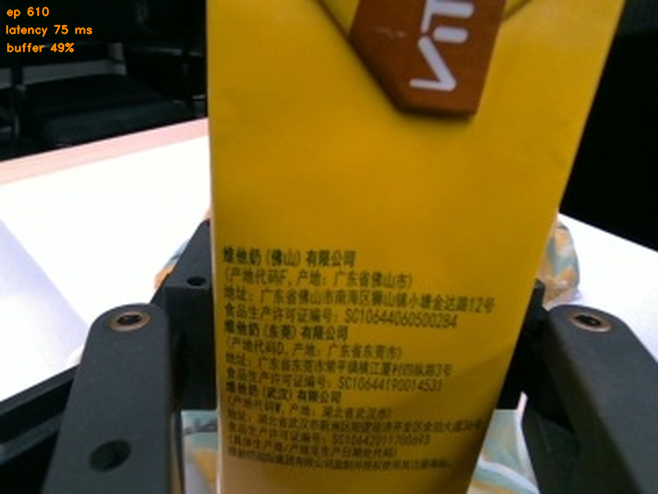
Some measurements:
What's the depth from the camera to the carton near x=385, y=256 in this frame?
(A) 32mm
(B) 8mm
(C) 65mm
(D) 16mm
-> (C) 65mm
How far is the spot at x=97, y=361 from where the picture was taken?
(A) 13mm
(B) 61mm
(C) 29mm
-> (B) 61mm
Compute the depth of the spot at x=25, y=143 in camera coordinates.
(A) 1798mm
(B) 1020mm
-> (B) 1020mm
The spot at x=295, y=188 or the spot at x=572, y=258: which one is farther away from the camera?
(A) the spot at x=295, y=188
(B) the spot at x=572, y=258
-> (B) the spot at x=572, y=258
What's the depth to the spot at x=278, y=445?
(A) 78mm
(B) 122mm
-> (A) 78mm
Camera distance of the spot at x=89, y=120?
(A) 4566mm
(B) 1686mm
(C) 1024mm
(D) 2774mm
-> (C) 1024mm
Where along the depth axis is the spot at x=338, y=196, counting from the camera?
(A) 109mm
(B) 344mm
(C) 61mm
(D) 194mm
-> (C) 61mm
